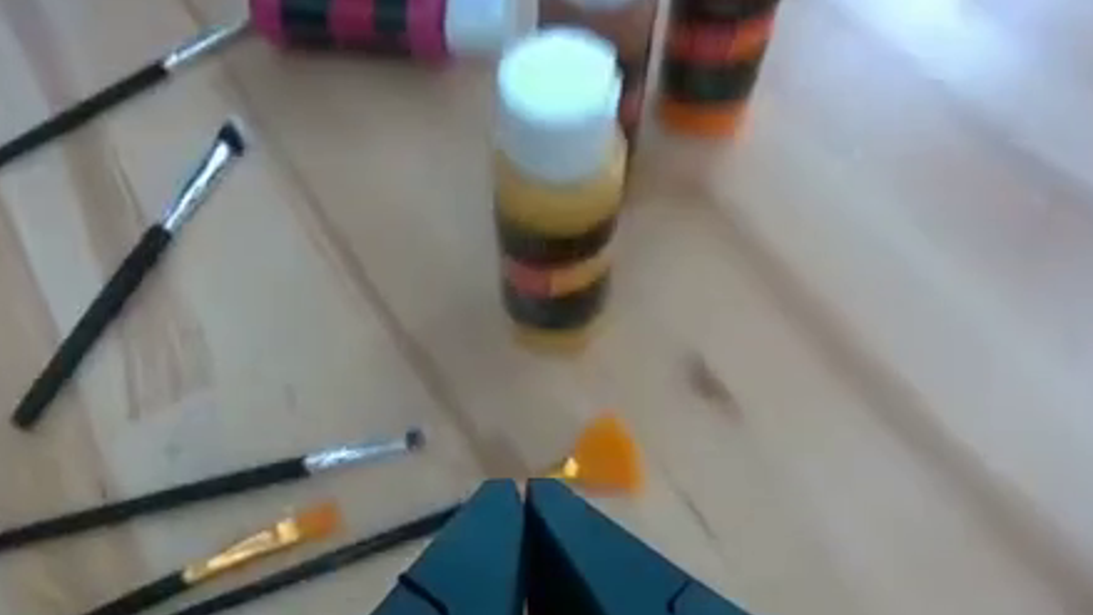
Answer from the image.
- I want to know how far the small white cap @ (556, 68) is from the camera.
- Roughly 177 mm from the viewpoint.
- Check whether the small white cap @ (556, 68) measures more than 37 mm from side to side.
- no
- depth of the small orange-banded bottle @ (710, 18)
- Somewhere near 249 mm.
